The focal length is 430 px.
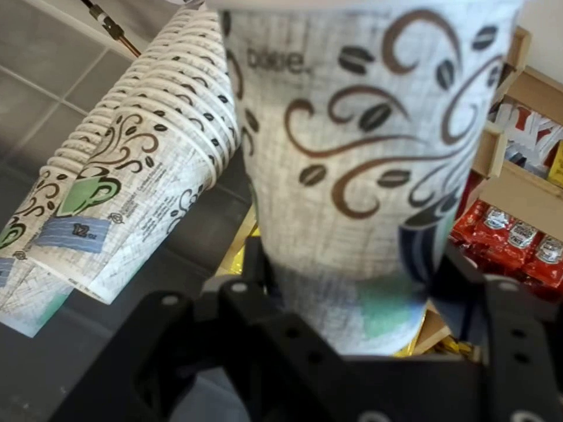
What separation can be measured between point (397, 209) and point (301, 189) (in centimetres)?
2.4

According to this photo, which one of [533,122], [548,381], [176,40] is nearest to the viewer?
[548,381]

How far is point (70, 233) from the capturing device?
0.829 ft

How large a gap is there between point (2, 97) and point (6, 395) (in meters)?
0.307

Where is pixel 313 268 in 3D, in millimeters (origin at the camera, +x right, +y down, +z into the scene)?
(9, 17, 124)

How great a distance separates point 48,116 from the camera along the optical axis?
45.8 cm

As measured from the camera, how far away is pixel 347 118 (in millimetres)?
88

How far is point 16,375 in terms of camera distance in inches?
15.85

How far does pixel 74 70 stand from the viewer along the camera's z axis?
0.476 m

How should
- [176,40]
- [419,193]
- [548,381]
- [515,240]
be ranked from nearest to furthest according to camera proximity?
[548,381], [419,193], [176,40], [515,240]

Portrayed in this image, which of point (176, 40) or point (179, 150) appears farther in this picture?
point (176, 40)

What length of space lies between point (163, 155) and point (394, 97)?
0.208m

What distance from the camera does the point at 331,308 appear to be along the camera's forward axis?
0.135m

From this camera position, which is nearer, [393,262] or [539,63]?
[393,262]

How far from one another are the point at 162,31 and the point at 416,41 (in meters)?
0.292

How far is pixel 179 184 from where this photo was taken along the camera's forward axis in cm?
27.4

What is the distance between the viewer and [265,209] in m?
0.120

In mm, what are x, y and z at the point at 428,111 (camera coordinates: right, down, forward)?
(30, -20, 88)

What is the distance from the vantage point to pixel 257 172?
11.1 cm

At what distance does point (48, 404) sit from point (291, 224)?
0.407 metres

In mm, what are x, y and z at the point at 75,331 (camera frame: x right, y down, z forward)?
(-207, 121, 424)

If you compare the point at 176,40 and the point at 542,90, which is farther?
the point at 542,90

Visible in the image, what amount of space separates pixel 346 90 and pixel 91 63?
0.480 meters
